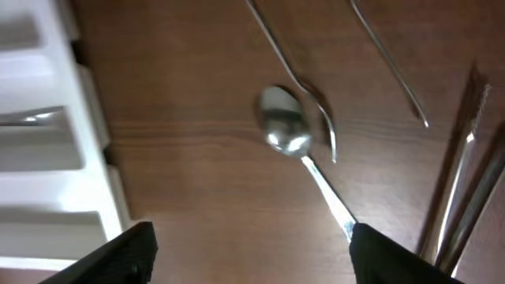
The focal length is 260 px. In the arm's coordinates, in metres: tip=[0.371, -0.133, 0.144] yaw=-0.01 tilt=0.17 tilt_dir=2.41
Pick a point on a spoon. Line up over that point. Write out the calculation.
Spoon: pixel (282, 121)
Going straight down, the gripper lands at: (272, 127)
Error right in the picture ~ 0.009 m
Error up in the picture ~ 0.006 m
Picture right, in the arm's axes = (cos(yaw), sin(yaw)) = (cos(-0.01), sin(-0.01)) = (1.000, -0.010)
Picture up, in the arm's axes = (-sin(yaw), cos(yaw)) = (0.010, 1.000)
Move = error right * picture right + error up * picture up = 0.009 * (1.000, -0.010) + 0.006 * (0.010, 1.000) = (0.009, 0.006) m
Goal = tip + move = (0.371, -0.133) + (0.009, 0.006) = (0.380, -0.127) m
Distance to move = sqrt(0.009**2 + 0.006**2) = 0.011 m
Already lined up (within 0.02 m)? 0.011 < 0.02, so yes
